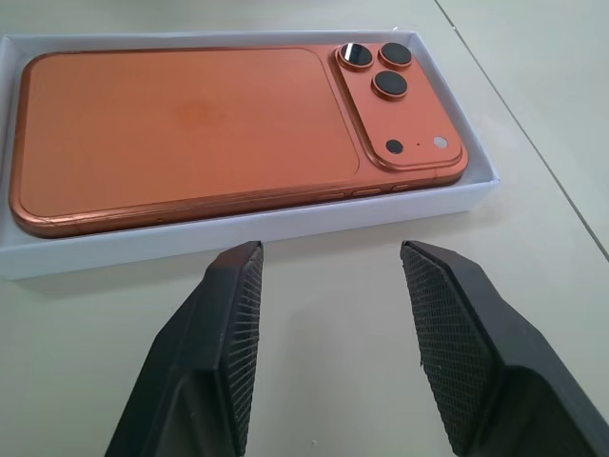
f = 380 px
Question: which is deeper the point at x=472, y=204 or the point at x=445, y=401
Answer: point at x=472, y=204

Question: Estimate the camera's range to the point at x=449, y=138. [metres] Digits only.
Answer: 0.171

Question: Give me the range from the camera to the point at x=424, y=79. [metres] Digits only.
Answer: 0.189

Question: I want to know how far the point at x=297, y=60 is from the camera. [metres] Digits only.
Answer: 0.181

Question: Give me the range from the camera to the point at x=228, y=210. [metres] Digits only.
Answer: 0.138

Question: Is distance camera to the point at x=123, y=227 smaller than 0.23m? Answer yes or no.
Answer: yes

